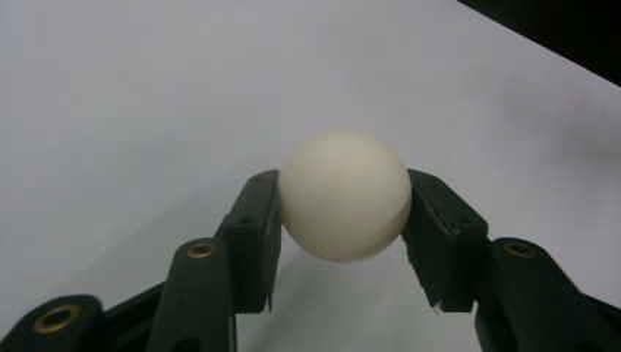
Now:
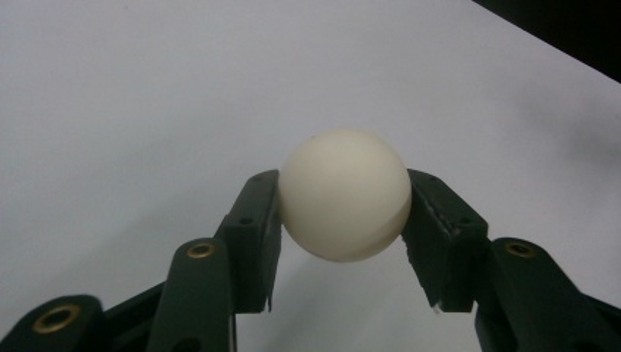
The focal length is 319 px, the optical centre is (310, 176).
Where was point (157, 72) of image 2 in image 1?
[62, 76]
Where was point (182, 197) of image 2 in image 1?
[69, 234]
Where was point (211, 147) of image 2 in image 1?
[119, 166]
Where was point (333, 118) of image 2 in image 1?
[280, 125]
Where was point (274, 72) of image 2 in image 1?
[213, 74]
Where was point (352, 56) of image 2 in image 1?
[308, 54]
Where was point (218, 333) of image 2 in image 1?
on the gripper
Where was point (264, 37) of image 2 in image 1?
[205, 34]
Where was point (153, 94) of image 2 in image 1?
[51, 103]
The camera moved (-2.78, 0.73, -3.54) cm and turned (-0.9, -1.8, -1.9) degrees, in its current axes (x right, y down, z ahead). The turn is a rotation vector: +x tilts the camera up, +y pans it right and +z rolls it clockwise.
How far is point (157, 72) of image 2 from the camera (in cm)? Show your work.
Same point in image 1: (62, 76)
Lens distortion: small
Corrected for the turn = (62, 76) rotated by (0.9, 1.8, 1.9) degrees = (80, 65)
Shift in x = 80 - 157 = -77 px
Pixels from centre = 80 - 310 = -230 px
Depth = (focal length · move right - pixels from centre · move ahead) / shift = (319 · (-2.78) - (-230) · (-3.54)) / (-77) = (-886.82 - 814.2) / (-77) = -1701.02 / (-77) = 22.1 cm
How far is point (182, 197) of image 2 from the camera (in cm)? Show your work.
Same point in image 1: (69, 234)
Lens distortion: small
Corrected for the turn = (69, 234) rotated by (0.9, 1.8, 1.9) degrees = (83, 220)
Shift in x = 83 - 182 = -99 px
Pixels from centre = 83 - 310 = -227 px
Depth = (focal length · move right - pixels from centre · move ahead) / shift = (319 · (-2.78) - (-227) · (-3.54)) / (-99) = (-886.82 - 803.58) / (-99) = -1690.4 / (-99) = 17.1 cm
